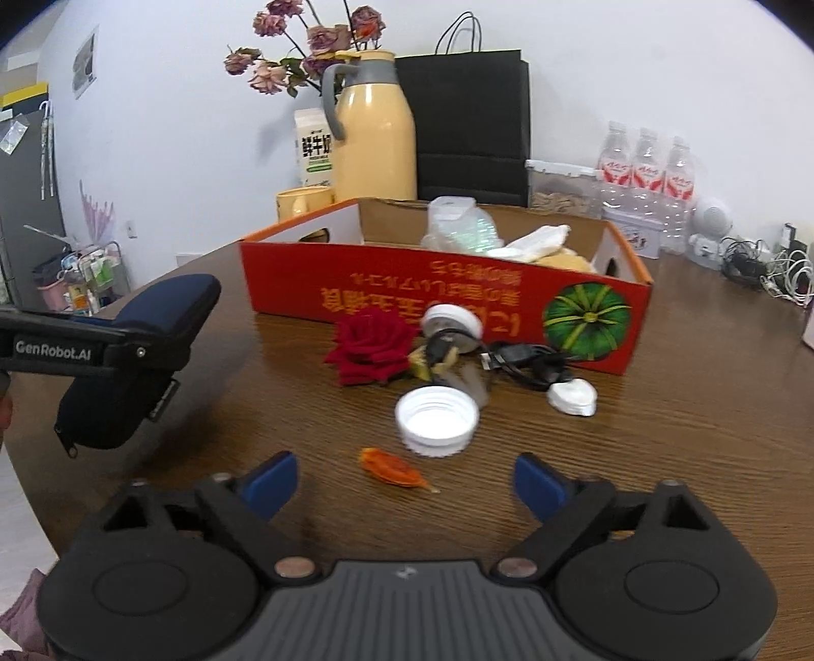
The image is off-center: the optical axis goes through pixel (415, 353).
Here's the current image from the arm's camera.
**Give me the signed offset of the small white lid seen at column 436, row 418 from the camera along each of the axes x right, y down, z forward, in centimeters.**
(1.5, 2.7, 19.2)

